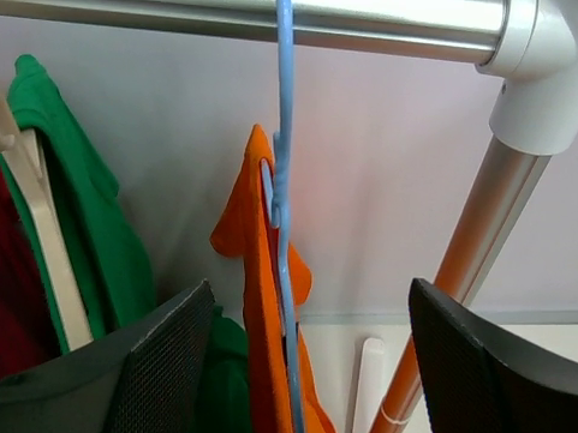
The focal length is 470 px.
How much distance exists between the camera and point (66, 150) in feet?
0.868

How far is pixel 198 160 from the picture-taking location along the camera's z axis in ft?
1.536

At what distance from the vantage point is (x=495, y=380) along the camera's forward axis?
76 millimetres

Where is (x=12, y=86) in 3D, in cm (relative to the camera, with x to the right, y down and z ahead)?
(-15.2, -7.1, 26.7)

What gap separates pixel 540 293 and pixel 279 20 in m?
0.664

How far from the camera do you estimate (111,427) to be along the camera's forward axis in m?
0.078

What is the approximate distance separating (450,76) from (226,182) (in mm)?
238

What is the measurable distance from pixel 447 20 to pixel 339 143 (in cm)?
33.8

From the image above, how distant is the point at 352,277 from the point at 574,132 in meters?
0.491

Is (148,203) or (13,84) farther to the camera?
(148,203)

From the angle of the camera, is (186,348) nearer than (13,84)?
Yes

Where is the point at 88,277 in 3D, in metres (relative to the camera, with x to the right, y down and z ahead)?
(-0.103, 0.032, 0.246)

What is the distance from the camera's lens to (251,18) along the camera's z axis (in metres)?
0.122

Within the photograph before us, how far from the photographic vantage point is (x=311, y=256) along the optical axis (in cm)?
58.0

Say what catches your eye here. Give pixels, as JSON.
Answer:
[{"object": "light blue hanger", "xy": [282, 182]}]

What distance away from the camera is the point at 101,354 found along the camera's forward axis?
8.9 centimetres

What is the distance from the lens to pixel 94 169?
1.149 ft

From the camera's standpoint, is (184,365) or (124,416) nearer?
(124,416)
